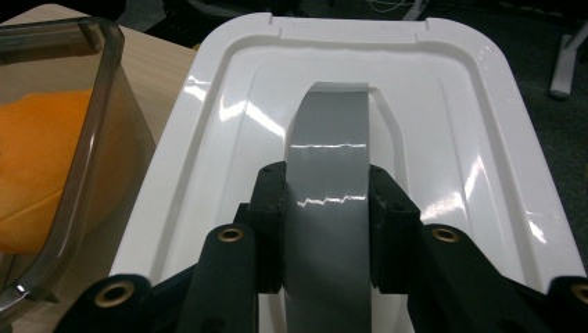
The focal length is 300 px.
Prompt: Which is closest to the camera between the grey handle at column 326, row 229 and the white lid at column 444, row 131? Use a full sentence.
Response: Of the grey handle at column 326, row 229 and the white lid at column 444, row 131, the shallower in depth is the grey handle.

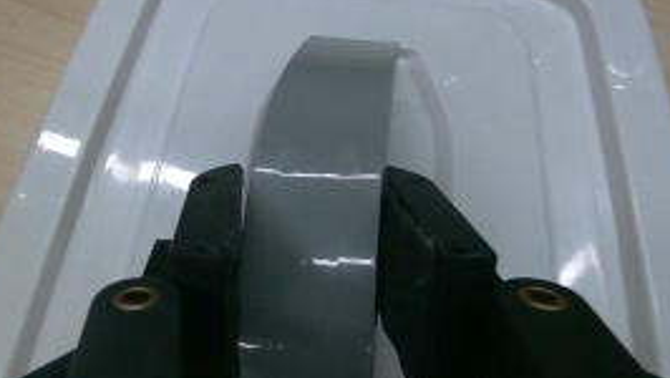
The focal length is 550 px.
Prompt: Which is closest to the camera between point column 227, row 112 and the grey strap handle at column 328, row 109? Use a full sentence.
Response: Of point column 227, row 112 and the grey strap handle at column 328, row 109, the shallower in depth is the grey strap handle at column 328, row 109.

